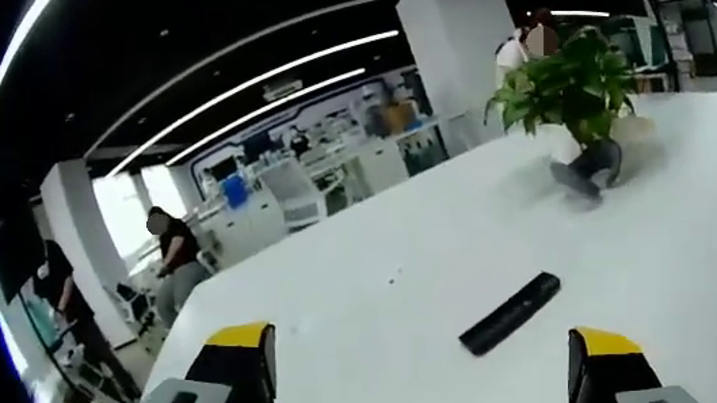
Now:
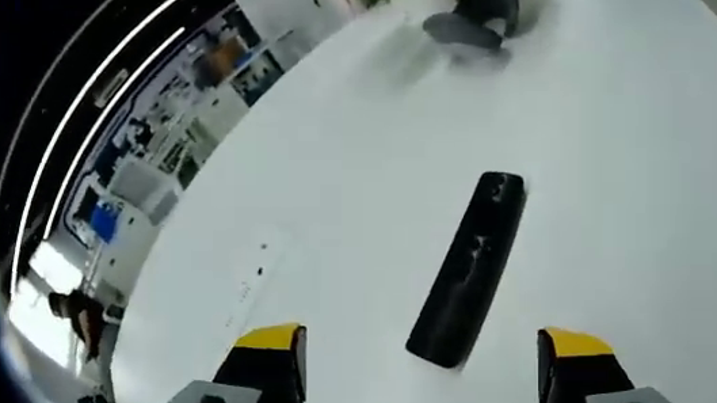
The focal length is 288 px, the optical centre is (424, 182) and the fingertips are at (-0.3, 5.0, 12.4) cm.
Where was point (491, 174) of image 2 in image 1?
[546, 273]
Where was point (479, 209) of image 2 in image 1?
[530, 288]
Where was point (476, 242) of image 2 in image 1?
[522, 303]
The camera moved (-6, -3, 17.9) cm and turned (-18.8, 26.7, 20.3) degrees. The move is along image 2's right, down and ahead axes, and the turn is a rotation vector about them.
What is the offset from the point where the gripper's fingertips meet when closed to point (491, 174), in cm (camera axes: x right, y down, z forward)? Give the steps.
Match in image 1: (546, 273)
Lens distortion: too large to triangulate
Depth by eye ≈ 24.0 cm
Right of the camera = (x − centre x) × depth ÷ focal length = (491 − 424) × 24.0 ÷ 288 = 5.6 cm
Down from the camera = (y − centre y) × depth ÷ focal length = (174 − 182) × 24.0 ÷ 288 = -0.7 cm
Offset = (right, down, depth) − fingertips = (5.6, -0.7, 24.0) − (-0.3, 5.0, 12.4) = (5.9, -5.7, 11.6) cm
Would closing now pinch that exact spot? no
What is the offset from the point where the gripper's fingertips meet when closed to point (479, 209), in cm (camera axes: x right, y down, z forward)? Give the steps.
Match in image 1: (530, 288)
Lens distortion: too large to triangulate
Depth by eye ≈ 22.4 cm
Right of the camera = (x − centre x) × depth ÷ focal length = (479 − 424) × 22.4 ÷ 288 = 4.3 cm
Down from the camera = (y − centre y) × depth ÷ focal length = (209 − 182) × 22.4 ÷ 288 = 2.1 cm
Offset = (right, down, depth) − fingertips = (4.3, 2.1, 22.4) − (-0.3, 5.0, 12.4) = (4.6, -2.9, 10.0) cm
Would closing now pinch that exact spot? no
